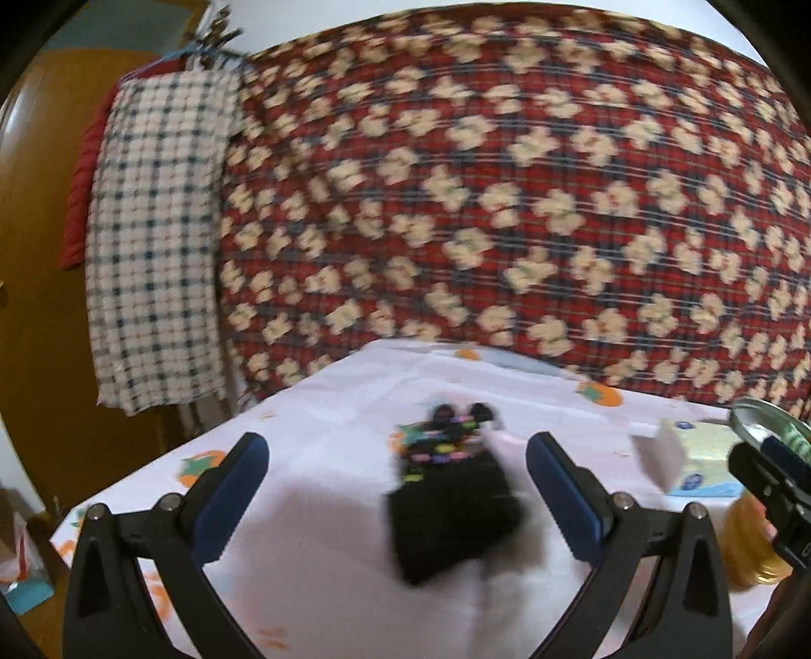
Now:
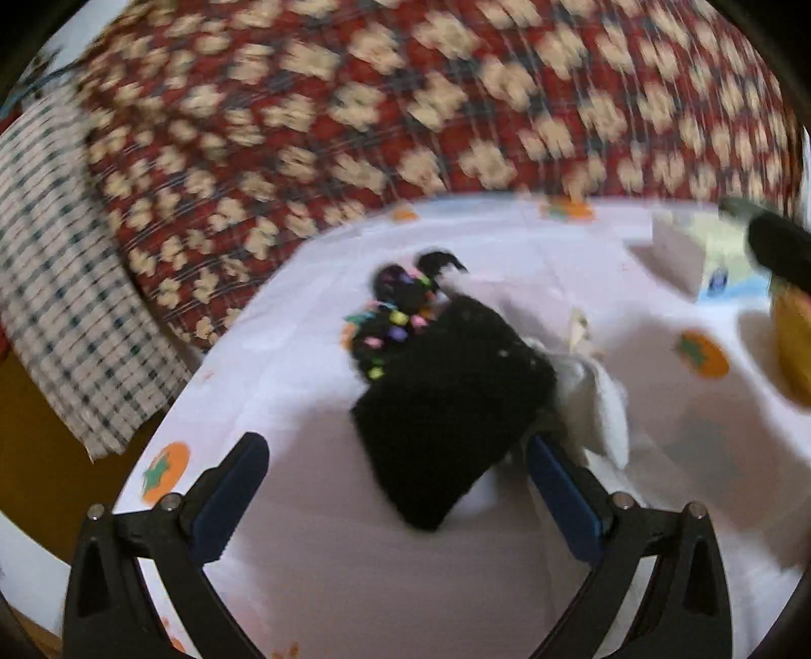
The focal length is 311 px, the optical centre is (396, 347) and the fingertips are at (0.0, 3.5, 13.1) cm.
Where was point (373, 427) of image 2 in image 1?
[402, 511]
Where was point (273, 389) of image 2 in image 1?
[325, 454]
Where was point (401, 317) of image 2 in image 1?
[444, 449]
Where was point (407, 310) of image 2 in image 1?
[450, 443]
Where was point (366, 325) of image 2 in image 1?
[420, 445]
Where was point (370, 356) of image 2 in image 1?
[411, 465]
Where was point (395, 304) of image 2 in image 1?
[442, 437]
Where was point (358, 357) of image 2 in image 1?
[401, 461]
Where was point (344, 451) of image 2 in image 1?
[373, 519]
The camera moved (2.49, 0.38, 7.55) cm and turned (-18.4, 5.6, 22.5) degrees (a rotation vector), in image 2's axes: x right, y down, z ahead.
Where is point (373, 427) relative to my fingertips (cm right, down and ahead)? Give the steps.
Same point in image 1: (402, 511)
Lens distortion: too large to triangulate
Depth ≈ 14.9 cm
Right of the camera ≈ -1.1 cm
Down from the camera ≈ 4.0 cm
Offset = (right, down, depth) - fingertips = (-1.1, 4.0, 14.9) - (0.0, 3.5, 13.1) = (-1.1, 0.5, 1.8) cm
Between the fingers? no
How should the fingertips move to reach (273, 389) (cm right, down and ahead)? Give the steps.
Same point in image 1: (325, 454)
Lens distortion: too large to triangulate
Depth ≈ 22.6 cm
Right of the camera ≈ -9.5 cm
Down from the camera ≈ 3.3 cm
Offset = (right, down, depth) - fingertips = (-9.5, 3.3, 22.6) - (0.0, 3.5, 13.1) = (-9.5, -0.2, 9.5) cm
Between the fingers? no
